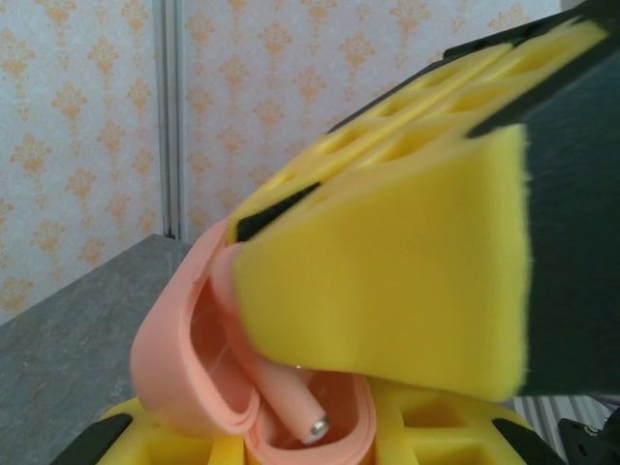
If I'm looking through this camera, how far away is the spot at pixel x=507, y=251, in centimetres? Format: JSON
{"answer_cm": 4.2}
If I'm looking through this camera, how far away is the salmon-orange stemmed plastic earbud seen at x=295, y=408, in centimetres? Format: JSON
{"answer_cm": 6.2}
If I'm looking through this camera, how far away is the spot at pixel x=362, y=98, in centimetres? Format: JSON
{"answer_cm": 63.0}
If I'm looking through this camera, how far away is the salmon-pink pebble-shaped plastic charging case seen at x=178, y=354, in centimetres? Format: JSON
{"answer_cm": 4.8}
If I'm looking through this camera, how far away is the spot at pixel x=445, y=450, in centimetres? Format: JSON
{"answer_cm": 5.6}
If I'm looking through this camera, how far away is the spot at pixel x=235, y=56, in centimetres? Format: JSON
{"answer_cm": 66.5}
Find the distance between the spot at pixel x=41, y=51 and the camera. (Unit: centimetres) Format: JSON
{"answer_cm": 48.7}
